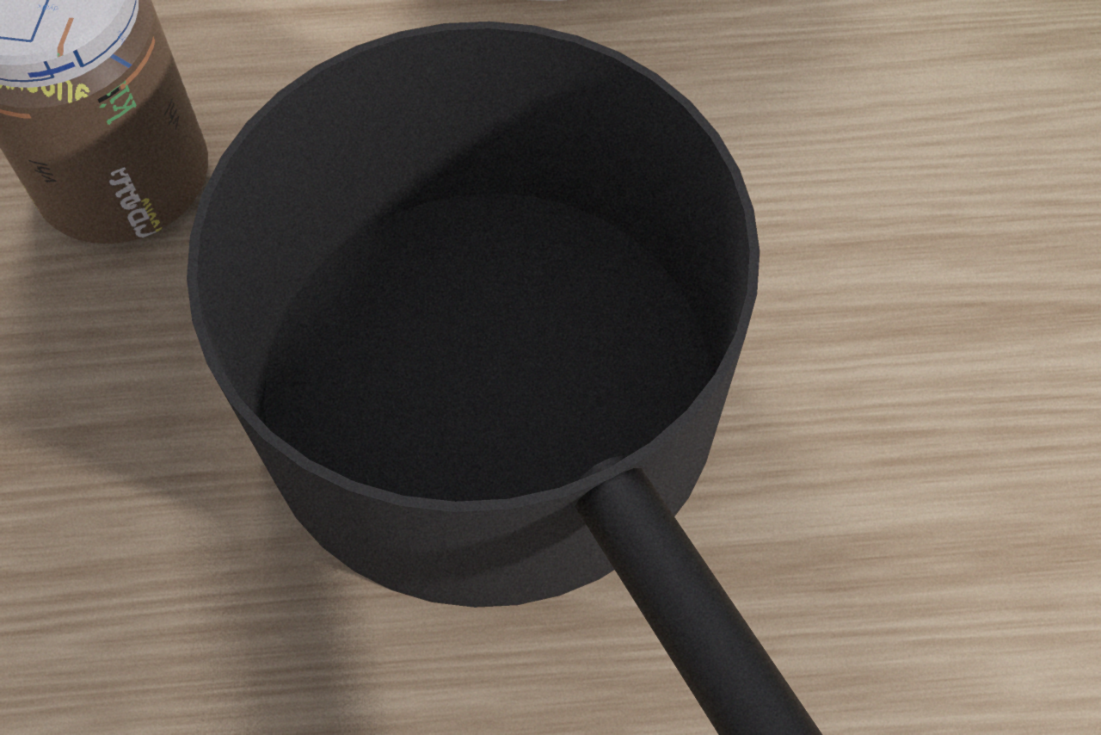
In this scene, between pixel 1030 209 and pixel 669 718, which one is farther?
pixel 1030 209

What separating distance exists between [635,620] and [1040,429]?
16.0 cm

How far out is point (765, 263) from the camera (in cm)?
51.9

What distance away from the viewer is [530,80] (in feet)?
1.539

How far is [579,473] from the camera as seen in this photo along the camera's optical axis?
47.7 cm

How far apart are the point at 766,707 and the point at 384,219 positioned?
0.854 feet

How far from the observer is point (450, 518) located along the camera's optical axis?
379mm

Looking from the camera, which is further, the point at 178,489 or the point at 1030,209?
the point at 1030,209

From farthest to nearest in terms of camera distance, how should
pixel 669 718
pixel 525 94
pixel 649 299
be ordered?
pixel 649 299 → pixel 525 94 → pixel 669 718

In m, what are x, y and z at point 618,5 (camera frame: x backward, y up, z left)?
(-0.576, 0.150, -0.028)

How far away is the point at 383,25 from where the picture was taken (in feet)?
1.876

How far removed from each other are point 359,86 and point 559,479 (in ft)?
0.487

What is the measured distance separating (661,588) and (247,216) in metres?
0.190

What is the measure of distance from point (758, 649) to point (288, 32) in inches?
13.56

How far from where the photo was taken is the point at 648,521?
0.369 metres

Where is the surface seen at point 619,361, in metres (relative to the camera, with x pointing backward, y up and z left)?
(-0.496, 0.002, -0.025)

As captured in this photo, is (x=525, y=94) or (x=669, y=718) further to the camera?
(x=525, y=94)

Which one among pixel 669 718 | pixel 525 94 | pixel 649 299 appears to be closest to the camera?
pixel 669 718

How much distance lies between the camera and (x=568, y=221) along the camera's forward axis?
52.3 cm

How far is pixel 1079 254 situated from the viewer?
520mm

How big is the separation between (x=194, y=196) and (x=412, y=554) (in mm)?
189

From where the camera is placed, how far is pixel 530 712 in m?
0.444

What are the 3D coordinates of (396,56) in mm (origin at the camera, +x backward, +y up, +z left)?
(-454, 102, 50)
